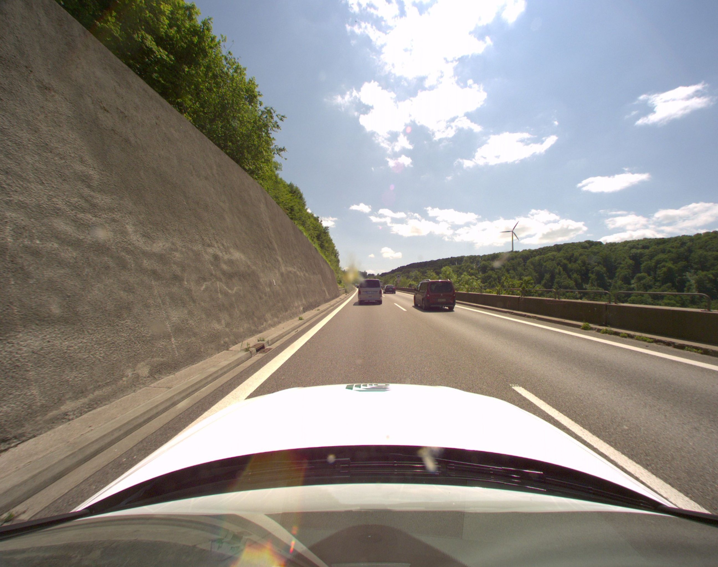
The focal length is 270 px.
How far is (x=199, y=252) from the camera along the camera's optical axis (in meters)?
5.95

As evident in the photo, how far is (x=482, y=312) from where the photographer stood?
14199 mm

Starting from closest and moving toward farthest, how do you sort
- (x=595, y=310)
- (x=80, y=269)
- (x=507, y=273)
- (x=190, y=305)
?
(x=80, y=269), (x=190, y=305), (x=595, y=310), (x=507, y=273)

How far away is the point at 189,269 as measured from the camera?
541 centimetres

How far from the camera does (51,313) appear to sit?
2906 mm

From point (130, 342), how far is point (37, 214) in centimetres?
178

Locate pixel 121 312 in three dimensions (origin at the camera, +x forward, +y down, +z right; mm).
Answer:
(3718, 425, -3354)

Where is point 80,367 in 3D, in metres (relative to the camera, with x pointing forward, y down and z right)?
(3.04, 0.96, -3.21)

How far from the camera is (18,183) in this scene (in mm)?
3005

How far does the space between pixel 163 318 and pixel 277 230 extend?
8.70 m

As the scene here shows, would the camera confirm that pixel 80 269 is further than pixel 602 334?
No

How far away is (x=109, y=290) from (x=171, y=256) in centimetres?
153

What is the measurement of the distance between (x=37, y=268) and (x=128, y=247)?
1298mm

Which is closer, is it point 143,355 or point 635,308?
point 143,355

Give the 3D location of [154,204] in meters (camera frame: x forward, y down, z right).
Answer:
(5.07, -1.44, -3.94)

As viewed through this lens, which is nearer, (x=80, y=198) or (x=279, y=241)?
(x=80, y=198)

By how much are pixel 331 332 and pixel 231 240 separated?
3971 mm

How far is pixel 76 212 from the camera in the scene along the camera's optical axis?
11.5 ft

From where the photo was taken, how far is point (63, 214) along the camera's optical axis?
3.35m

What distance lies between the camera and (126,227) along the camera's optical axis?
13.8 ft

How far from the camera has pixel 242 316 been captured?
6990mm

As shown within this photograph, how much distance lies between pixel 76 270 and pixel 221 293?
3073mm

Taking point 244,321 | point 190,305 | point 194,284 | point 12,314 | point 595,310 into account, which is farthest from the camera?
point 595,310
